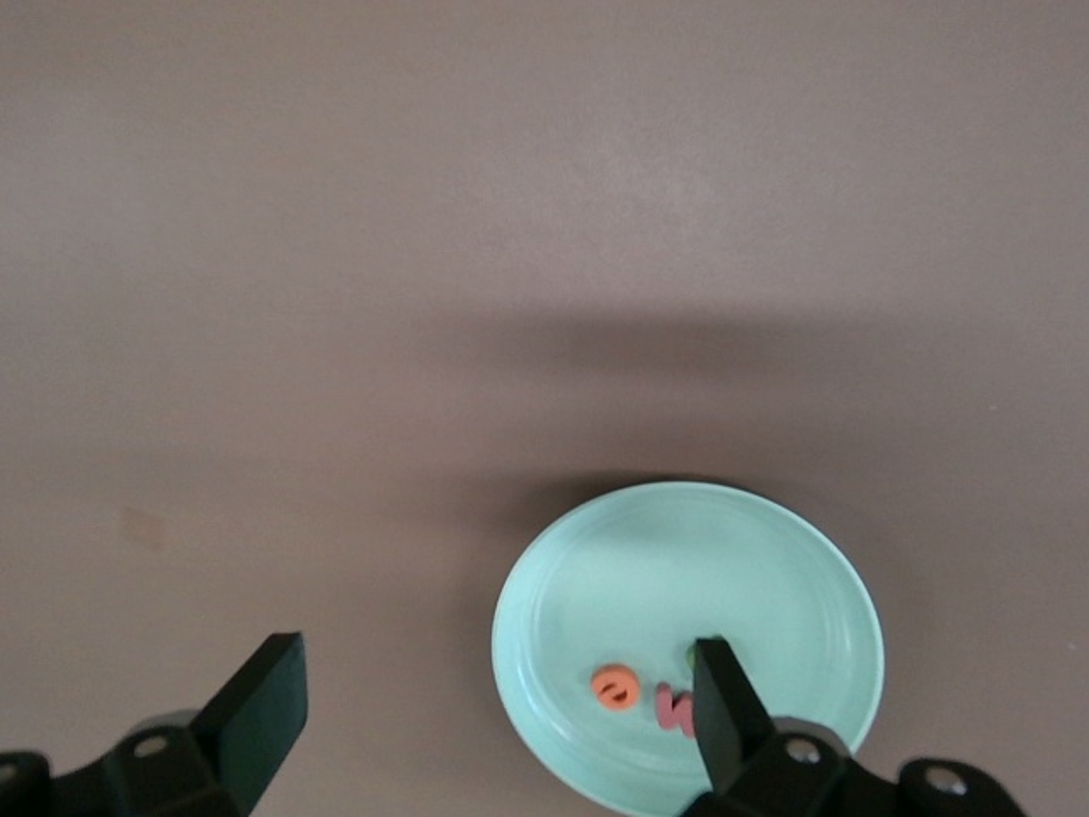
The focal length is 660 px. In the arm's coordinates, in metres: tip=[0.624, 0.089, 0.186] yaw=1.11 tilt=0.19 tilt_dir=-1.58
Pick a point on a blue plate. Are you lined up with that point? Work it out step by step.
Blue plate: at (659, 565)
Where the gripper would land: (586, 454)
Offset right in the image ≈ 0.040 m
Offset up in the image ≈ -0.060 m
Image right, in the arm's axes = (cos(yaw), sin(yaw)) = (cos(1.11), sin(1.11)) = (0.445, 0.896)
Image up, in the arm's axes = (-sin(yaw), cos(yaw)) = (-0.896, 0.445)
Move = offset right * image right + offset up * image up = 0.040 * (0.445, 0.896) + (-0.060) * (-0.896, 0.445) = (0.072, 0.009) m
Target = tip + move = (0.624, 0.089) + (0.072, 0.009) = (0.696, 0.098) m
Length of the move = sqrt(0.072^2 + 0.009^2) = 0.073 m
Lined up (within 0.02 m)? 0.073 >= 0.02, so no
